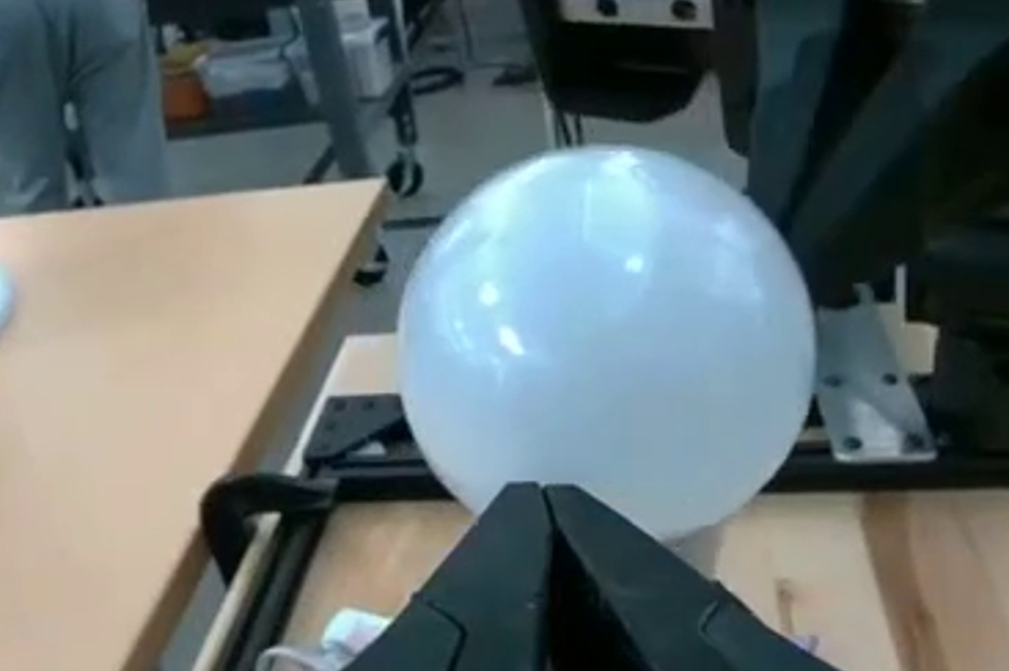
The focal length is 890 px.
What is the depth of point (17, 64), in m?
1.914
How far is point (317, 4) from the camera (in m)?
2.004
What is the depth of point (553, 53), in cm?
22.5
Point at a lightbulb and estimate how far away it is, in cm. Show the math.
Location: (606, 303)
Opposite edges: (401, 306), (811, 371)
Span in pixels = √((811 - 401)² + (371 - 306)²) = 415 px
Actual span ≈ 6.1 cm
Distance = focal length · actual span / span in pixels = 890 · 6.1 / 415 = 13.1 cm
